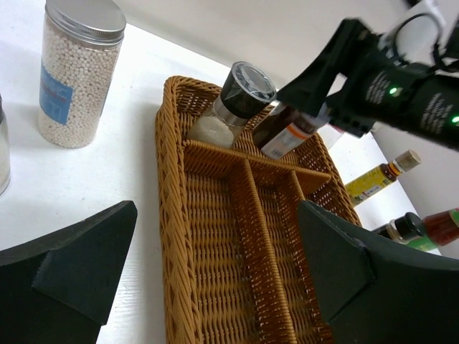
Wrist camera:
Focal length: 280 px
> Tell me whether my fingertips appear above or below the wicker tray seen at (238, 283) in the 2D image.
above
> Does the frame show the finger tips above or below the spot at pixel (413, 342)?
above
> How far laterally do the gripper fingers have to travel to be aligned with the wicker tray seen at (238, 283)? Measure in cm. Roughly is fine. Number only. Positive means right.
+2
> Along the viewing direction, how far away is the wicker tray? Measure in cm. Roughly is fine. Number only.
31
